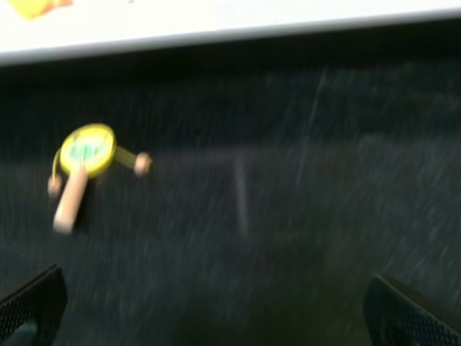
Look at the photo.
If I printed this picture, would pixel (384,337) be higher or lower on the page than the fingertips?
Lower
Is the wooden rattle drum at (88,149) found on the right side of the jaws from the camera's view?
No
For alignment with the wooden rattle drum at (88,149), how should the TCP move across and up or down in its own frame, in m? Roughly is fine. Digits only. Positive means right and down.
-0.12, 0.04
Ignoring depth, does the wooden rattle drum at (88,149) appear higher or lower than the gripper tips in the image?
Higher
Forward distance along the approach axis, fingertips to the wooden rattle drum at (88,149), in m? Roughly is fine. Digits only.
0.20
